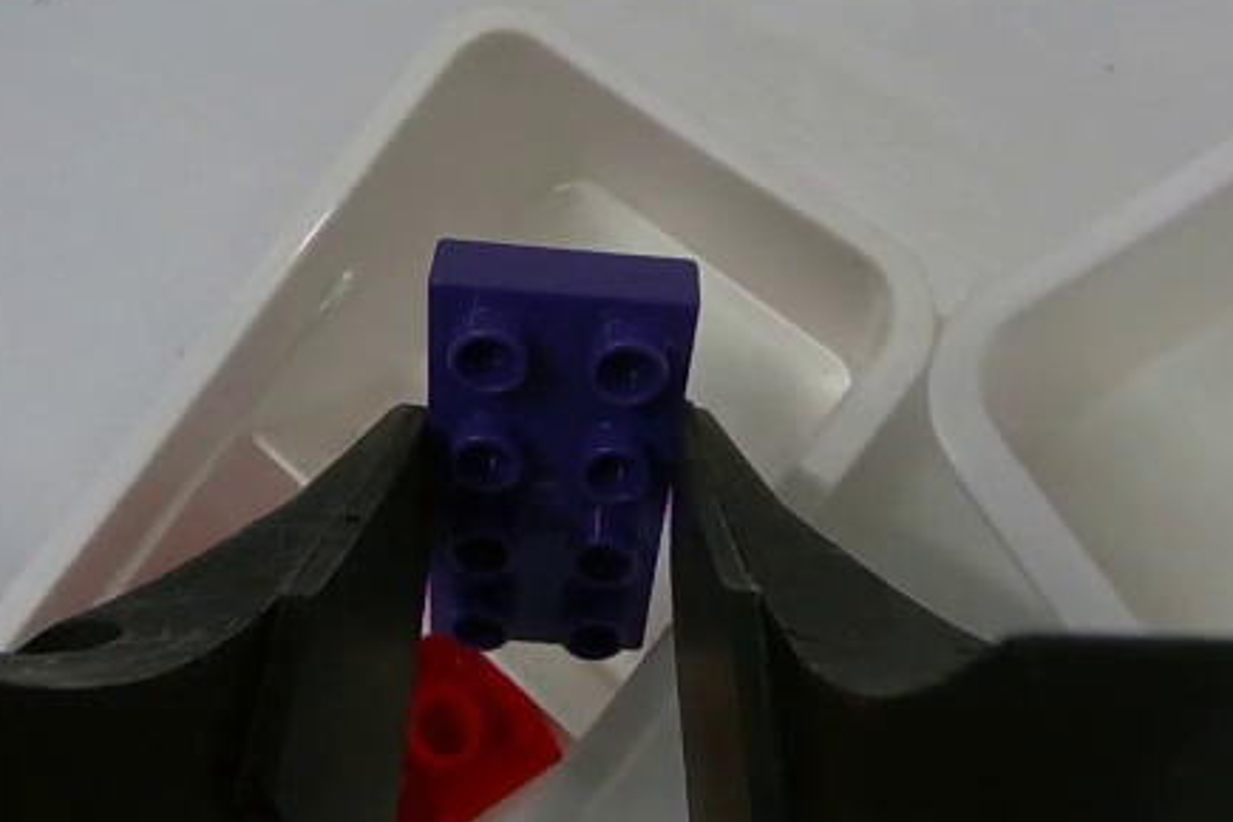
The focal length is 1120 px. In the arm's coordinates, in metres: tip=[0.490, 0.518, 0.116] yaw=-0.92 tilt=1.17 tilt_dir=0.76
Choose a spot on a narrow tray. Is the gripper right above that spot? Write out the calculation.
Narrow tray: at (514, 52)
Spot straight below the gripper: (551, 435)
Gap right in the picture ≈ -0.014 m
Gap up in the picture ≈ 0.070 m
Picture right, in the arm's axes = (cos(yaw), sin(yaw)) = (cos(-0.92), sin(-0.92)) = (0.606, -0.796)
Picture up, in the arm's axes = (-sin(yaw), cos(yaw)) = (0.796, 0.606)
Move = gap right × picture right + gap up × picture up = -0.014 × (0.606, -0.796) + 0.070 × (0.796, 0.606) = (0.047, 0.054) m
Target = tip + move = (0.490, 0.518) + (0.047, 0.054) = (0.537, 0.572) m
Distance to move = √(0.047² + 0.054²) = 0.072 m
Lined up (within 0.02 m)? 0.072 ≥ 0.02, so no
